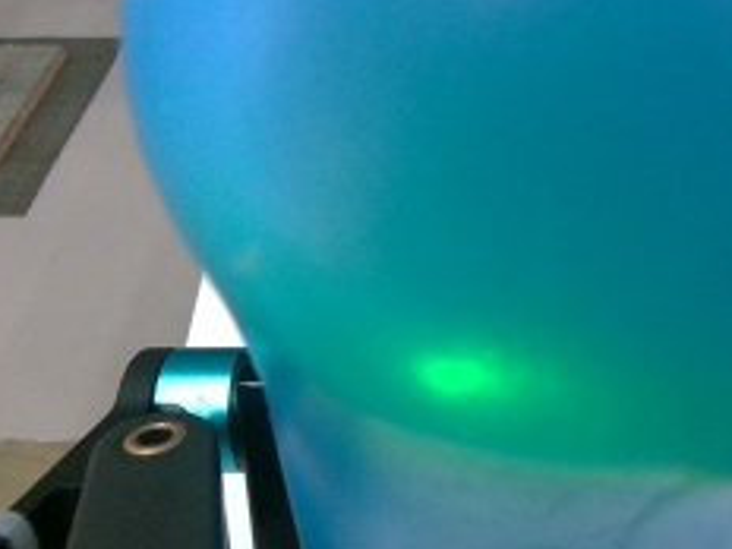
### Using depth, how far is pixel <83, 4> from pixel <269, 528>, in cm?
Straight line: 235.9 cm.

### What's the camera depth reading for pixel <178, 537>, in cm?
About 6.3 cm from the camera.

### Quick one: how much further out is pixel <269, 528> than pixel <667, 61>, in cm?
by 5.9 cm

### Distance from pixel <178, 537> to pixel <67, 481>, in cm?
They're about 2.4 cm apart.

